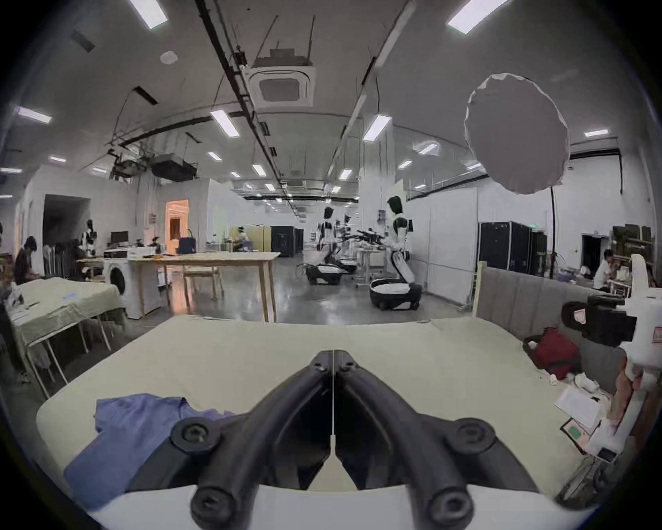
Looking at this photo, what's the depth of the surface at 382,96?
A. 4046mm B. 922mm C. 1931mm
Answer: A
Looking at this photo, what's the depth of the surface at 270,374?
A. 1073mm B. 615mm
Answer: B
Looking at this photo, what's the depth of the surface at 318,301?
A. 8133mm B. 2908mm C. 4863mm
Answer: B
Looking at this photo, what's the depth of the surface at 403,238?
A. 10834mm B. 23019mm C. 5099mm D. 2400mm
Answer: D
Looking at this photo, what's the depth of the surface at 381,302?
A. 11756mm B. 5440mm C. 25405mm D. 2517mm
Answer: D
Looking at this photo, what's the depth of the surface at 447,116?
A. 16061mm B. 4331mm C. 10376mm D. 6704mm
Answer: B
